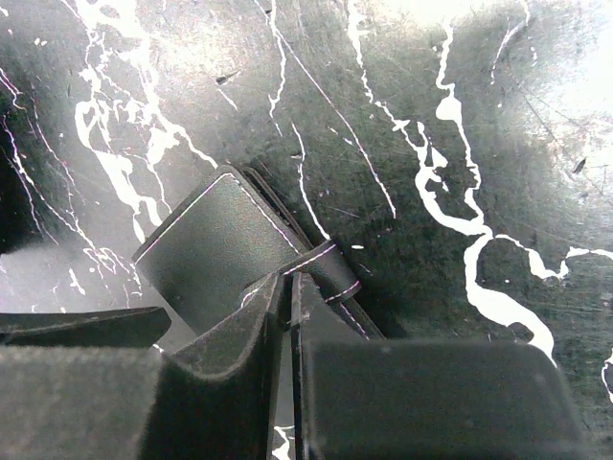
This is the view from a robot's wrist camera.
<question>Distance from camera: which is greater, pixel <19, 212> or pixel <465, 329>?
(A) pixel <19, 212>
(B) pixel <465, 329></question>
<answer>(A)</answer>
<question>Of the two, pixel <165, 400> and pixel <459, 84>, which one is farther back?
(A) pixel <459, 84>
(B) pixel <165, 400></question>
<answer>(A)</answer>
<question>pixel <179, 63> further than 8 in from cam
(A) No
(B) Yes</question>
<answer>(A)</answer>
